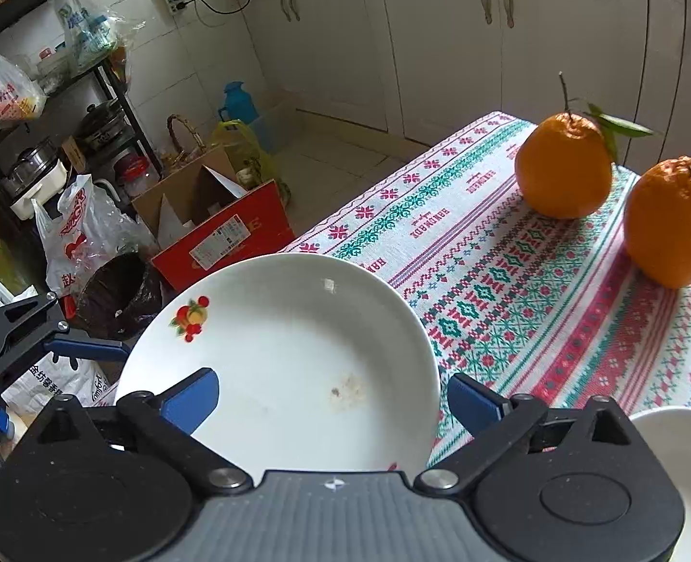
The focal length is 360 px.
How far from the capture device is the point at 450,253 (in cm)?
24.3

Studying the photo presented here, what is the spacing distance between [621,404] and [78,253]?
123.4 cm

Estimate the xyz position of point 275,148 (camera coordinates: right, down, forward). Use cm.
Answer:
(-31.6, -60.9, 155.2)

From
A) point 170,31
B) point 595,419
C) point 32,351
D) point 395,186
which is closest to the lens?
point 595,419

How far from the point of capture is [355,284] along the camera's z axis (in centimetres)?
19.2

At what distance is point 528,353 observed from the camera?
18.6 cm

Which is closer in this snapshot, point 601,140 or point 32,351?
point 32,351

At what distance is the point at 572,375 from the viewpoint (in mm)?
171

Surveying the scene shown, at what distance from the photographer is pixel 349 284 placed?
7.73 inches

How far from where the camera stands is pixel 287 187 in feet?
4.140

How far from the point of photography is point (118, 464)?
5.1 centimetres

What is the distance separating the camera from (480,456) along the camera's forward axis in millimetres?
63

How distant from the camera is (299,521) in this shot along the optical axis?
45 millimetres

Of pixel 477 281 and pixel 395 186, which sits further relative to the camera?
pixel 395 186

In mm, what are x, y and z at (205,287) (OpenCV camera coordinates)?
(-90, 4, 219)

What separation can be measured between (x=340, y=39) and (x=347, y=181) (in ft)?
1.779

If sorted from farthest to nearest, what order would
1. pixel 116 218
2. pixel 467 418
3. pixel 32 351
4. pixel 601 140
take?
pixel 116 218 > pixel 601 140 > pixel 32 351 > pixel 467 418

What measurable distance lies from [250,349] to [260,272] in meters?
0.048

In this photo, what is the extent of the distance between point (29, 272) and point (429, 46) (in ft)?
5.024

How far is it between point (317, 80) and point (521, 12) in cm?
92.8

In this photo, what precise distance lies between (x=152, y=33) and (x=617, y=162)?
165.1 cm

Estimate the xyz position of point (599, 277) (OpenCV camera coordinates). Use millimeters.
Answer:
(177, -4, 206)

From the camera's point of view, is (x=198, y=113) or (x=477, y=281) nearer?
(x=477, y=281)
